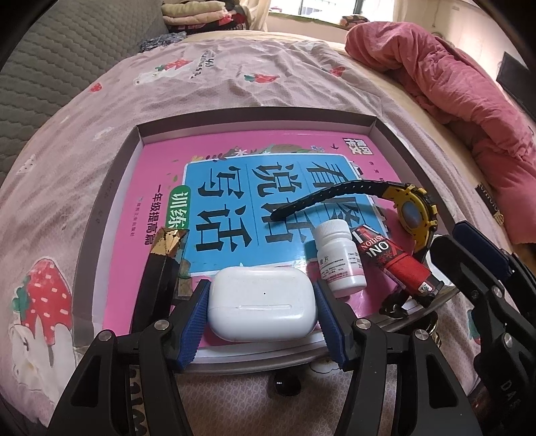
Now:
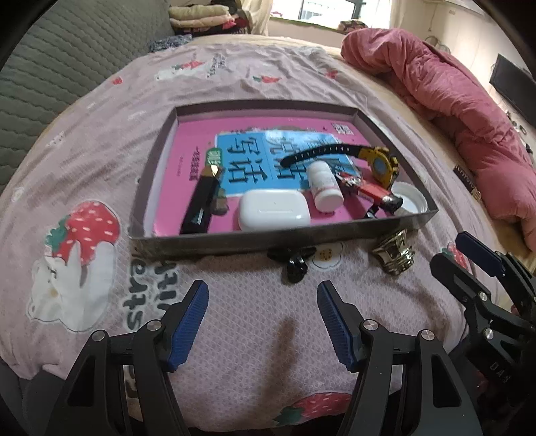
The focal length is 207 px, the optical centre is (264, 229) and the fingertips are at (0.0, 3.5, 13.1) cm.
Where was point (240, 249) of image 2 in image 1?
[209, 369]
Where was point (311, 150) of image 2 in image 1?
[317, 192]
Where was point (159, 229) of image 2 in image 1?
[110, 325]
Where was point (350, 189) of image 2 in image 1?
[372, 260]
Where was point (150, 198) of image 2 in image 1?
[97, 275]
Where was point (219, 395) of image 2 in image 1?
out of view
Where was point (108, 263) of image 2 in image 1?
[67, 353]
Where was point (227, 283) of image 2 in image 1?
[198, 398]
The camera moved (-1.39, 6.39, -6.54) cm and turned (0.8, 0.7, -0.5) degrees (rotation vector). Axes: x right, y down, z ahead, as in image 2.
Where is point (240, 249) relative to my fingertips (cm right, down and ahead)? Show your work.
Same point in image 1: (209, 369)
Lens distortion: too large to triangulate
Depth ≈ 15.9 cm
Right of the camera = (x − centre x) × depth ÷ focal length = (240 − 264) × 15.9 ÷ 207 = -1.8 cm
Down from the camera = (y − centre y) × depth ÷ focal length = (249 − 229) × 15.9 ÷ 207 = 1.5 cm
Offset = (right, down, depth) − fingertips = (-1.8, 1.5, 15.9) − (0.0, 3.5, 13.1) = (-1.8, -2.0, 2.8) cm
Between the fingers? no
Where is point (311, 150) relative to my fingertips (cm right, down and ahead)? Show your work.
Same point in image 1: (317, 192)
Lens distortion: too large to triangulate
Depth ≈ 21.4 cm
Right of the camera ≈ 5.1 cm
Down from the camera ≈ -8.8 cm
Offset = (right, down, depth) − fingertips = (5.1, -8.8, 21.4) − (0.0, 3.5, 13.1) = (5.1, -12.3, 8.3) cm
Between the fingers? no
